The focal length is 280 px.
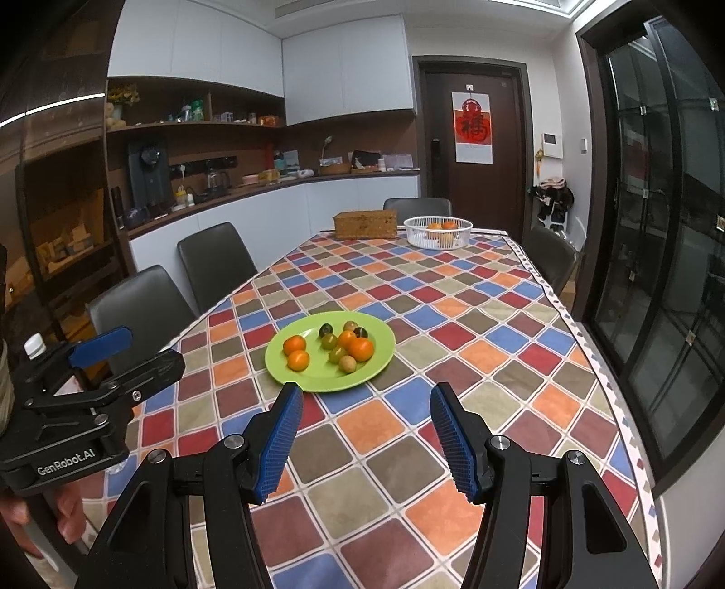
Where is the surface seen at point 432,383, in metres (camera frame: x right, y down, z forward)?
(0.096, 0.104, 0.395)

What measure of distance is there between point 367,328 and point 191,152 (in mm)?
1758

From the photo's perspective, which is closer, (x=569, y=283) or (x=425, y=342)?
(x=425, y=342)

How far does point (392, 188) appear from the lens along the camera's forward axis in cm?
195.9

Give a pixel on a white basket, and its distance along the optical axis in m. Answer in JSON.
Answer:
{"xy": [437, 231], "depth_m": 0.875}

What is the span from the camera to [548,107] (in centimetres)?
147.1

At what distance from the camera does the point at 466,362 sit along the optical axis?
1.399 feet

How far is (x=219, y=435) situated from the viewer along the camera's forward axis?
32.2 centimetres

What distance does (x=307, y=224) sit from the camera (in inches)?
84.98

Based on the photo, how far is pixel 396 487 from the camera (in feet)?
0.843

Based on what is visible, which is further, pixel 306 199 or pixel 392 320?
pixel 306 199

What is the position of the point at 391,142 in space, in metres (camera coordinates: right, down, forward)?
(0.206, -1.397, 1.997)

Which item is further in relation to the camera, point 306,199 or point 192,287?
point 306,199

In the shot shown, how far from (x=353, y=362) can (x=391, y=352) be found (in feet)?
0.203

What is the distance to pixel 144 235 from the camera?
0.825 m

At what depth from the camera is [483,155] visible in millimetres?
2012

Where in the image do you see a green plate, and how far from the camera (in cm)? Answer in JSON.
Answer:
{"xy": [385, 347], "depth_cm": 45.1}

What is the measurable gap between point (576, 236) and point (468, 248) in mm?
1405

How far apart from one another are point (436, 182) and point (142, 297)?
91.82 inches
